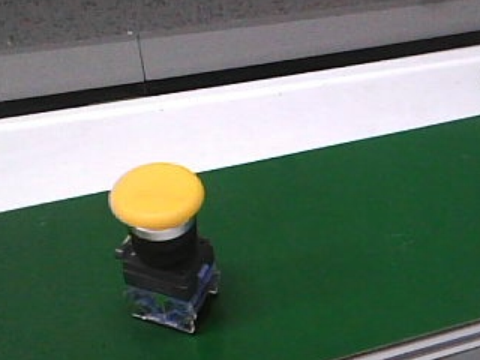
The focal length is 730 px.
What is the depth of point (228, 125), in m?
0.565
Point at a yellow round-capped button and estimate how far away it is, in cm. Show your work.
Position in the image: (158, 195)
Opposite edges: (110, 195), (203, 195)
Apparent size = 203 − 110 = 93 px
Real size ≈ 3.6 cm
Depth = focal length × real size ÷ apparent size = 730 × 3.6 ÷ 93 = 28.3 cm
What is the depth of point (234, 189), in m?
0.414
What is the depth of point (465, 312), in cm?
35.8
